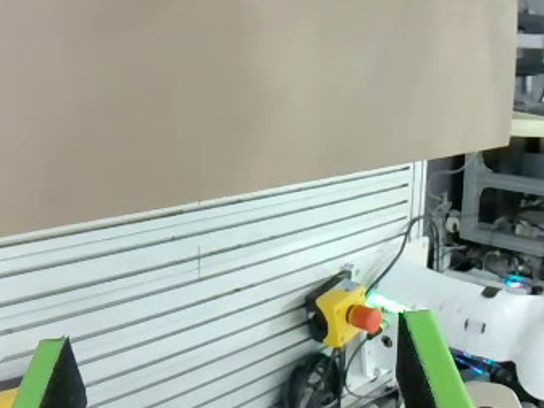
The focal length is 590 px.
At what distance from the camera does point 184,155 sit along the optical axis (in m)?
0.494

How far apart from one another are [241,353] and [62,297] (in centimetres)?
29.8

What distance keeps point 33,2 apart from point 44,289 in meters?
0.312

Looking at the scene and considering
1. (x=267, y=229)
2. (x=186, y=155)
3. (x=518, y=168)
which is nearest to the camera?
(x=186, y=155)

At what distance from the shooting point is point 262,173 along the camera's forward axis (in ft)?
1.854

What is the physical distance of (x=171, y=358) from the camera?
2.331 feet

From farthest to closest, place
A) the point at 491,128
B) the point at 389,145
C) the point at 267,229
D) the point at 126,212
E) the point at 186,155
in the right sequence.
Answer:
1. the point at 491,128
2. the point at 267,229
3. the point at 389,145
4. the point at 186,155
5. the point at 126,212

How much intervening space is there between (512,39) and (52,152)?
83.9 centimetres

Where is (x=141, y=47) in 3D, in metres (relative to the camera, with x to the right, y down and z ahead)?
(-0.102, -0.123, 0.443)

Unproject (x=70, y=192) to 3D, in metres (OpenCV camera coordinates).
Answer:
(-0.151, -0.008, 0.422)

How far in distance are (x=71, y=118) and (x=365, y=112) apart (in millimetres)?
364

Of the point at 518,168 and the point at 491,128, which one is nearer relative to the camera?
the point at 491,128

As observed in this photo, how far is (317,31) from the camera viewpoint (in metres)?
0.586

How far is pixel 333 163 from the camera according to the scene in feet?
2.109

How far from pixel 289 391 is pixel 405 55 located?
51.2cm

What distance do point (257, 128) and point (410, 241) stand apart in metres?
0.598

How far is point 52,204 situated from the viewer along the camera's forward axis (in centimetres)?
41.4

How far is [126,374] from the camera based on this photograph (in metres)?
0.666

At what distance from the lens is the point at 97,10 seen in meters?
0.409

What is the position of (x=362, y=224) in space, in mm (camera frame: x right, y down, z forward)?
(146, 34, 944)

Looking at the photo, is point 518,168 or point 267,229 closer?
point 267,229

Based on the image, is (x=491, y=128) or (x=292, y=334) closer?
(x=292, y=334)

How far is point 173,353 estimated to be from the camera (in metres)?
0.712
